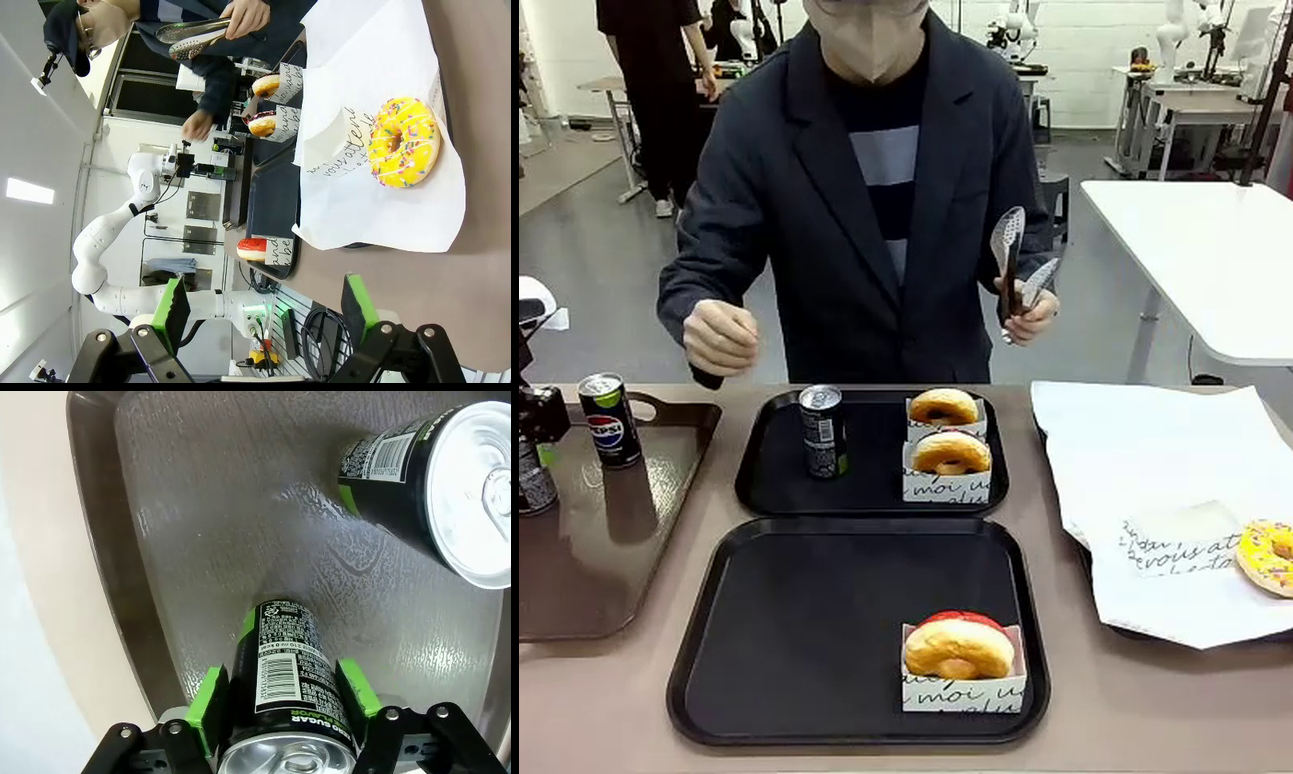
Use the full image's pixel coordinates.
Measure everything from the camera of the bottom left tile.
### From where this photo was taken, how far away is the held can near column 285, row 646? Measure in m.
0.142 m.

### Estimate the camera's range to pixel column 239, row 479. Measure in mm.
182 mm.

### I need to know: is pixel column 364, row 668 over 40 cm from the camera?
No.

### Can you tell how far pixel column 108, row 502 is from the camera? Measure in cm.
17.7 cm.

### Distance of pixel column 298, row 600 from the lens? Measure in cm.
20.6 cm.

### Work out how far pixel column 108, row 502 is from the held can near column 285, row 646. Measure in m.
0.129 m.

